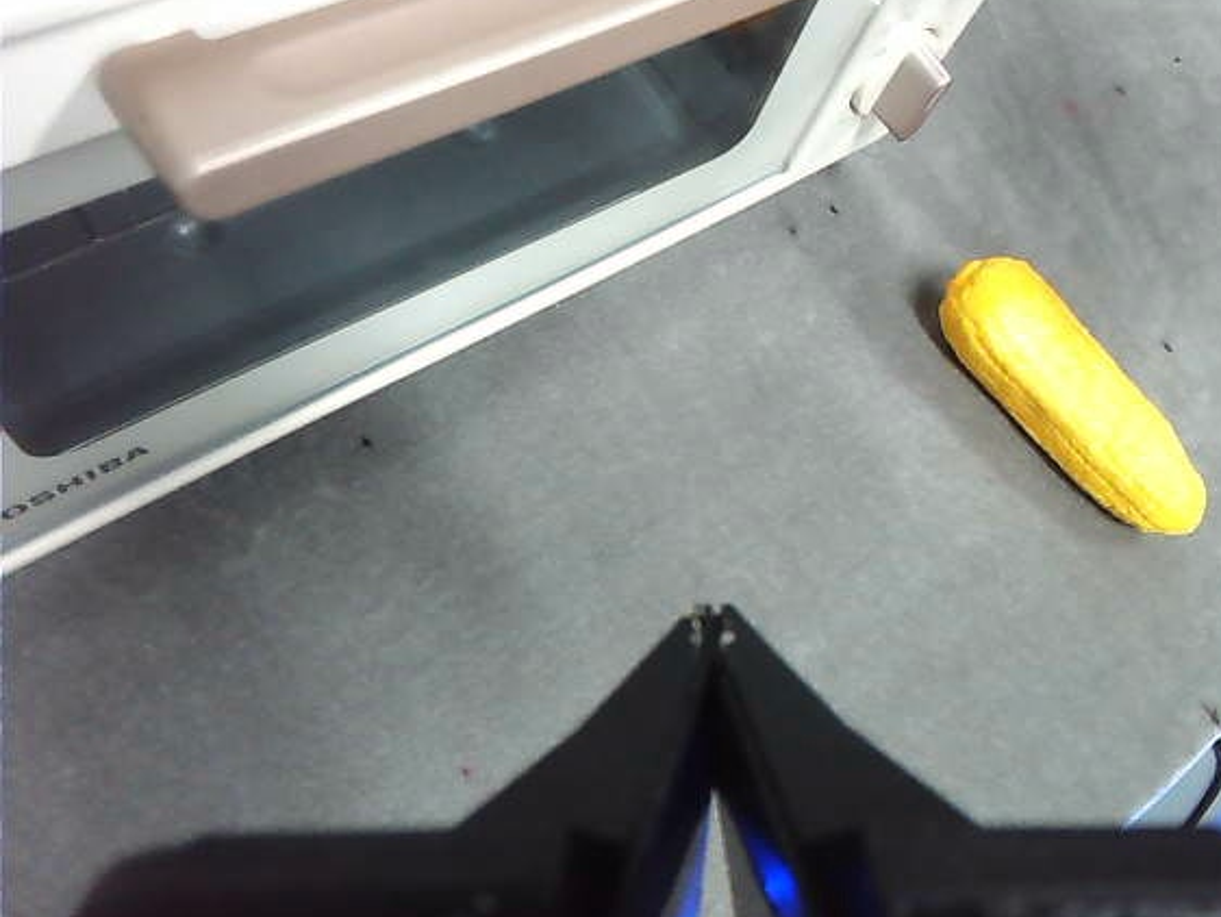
If something is placed just left of the handle at 268,111 in the picture, is it on the side of the handle at 268,111 that faces the corn at 1011,329?
no
Would it be wrong to deny that the corn at 1011,329 is to the right of the handle at 268,111, from the camera's perspective?
yes
Would `dist(the corn at 1011,329) > dist(the handle at 268,111)` evaluate to true, with dist measured from the camera?
yes
